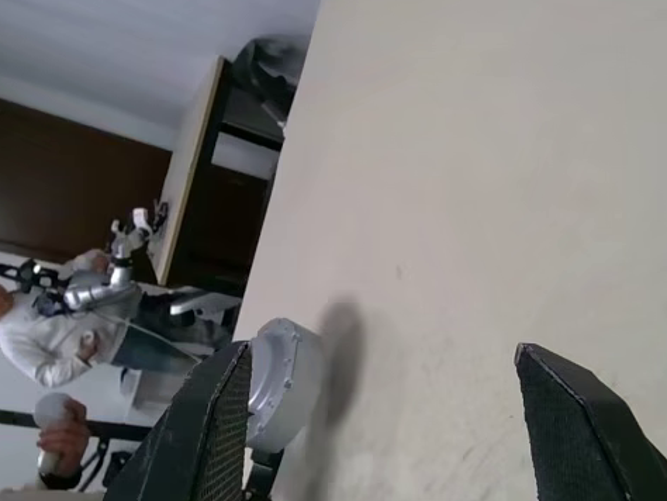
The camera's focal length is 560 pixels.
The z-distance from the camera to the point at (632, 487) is 2.7 in.
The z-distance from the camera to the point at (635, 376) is 6.9 in.
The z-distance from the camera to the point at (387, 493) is 11.1 in.
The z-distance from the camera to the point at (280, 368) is 13.8 in.
